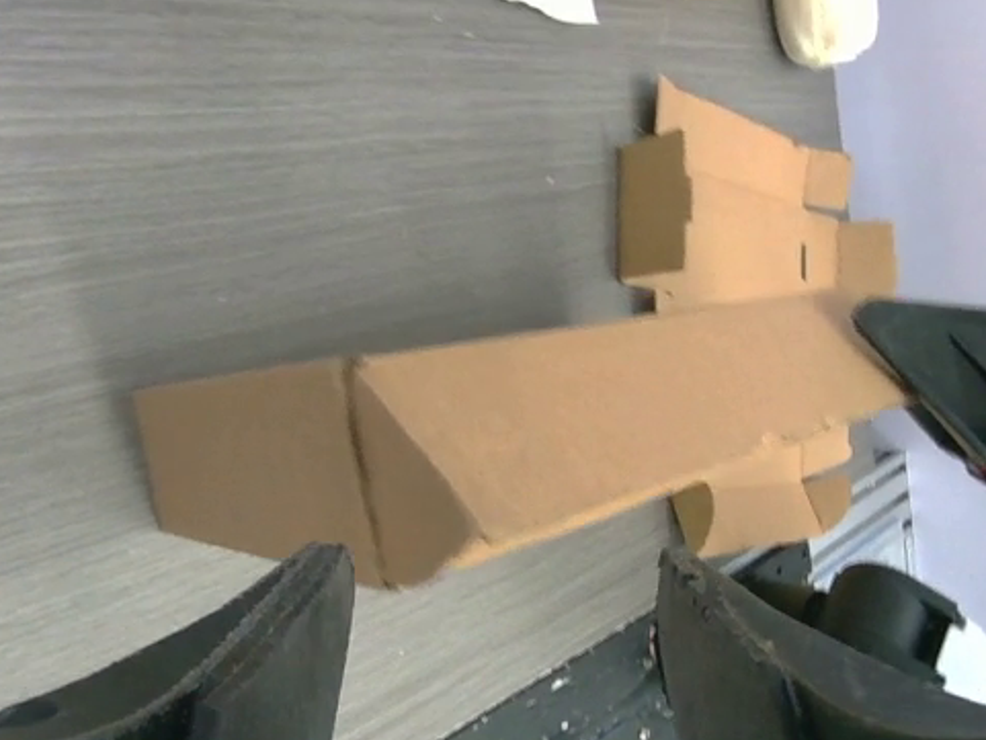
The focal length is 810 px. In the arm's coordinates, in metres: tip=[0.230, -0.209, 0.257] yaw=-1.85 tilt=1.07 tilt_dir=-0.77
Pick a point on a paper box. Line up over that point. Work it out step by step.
Paper box: pixel (439, 458)
Where the gripper would land: (121, 509)
Gap right in the picture ≈ 0.014 m
Gap up in the picture ≈ 0.020 m
Picture right, in the arm's axes = (cos(yaw), sin(yaw)) = (cos(-1.85), sin(-1.85)) = (-0.276, -0.961)
Picture up, in the arm's axes = (-sin(yaw), cos(yaw)) = (0.961, -0.276)
Move = gap right * picture right + gap up * picture up = 0.014 * (-0.276, -0.961) + 0.020 * (0.961, -0.276) = (0.015, -0.019) m
New position = tip + move = (0.230, -0.209) + (0.015, -0.019) = (0.245, -0.228) m
Length of the move = sqrt(0.015^2 + (-0.019)^2) = 0.024 m
Lined up to begin with (within 0.02 m)? 0.024 >= 0.02, so no
